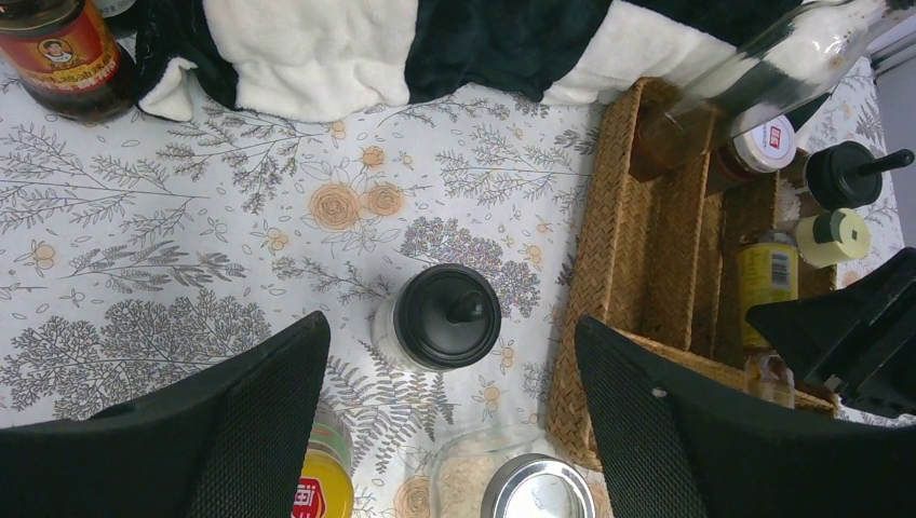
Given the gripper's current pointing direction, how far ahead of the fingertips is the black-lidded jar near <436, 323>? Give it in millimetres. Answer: 62
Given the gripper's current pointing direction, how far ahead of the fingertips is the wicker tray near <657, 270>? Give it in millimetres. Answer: 199
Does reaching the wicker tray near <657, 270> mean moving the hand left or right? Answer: right
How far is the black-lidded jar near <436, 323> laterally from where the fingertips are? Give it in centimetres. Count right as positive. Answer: -1.1
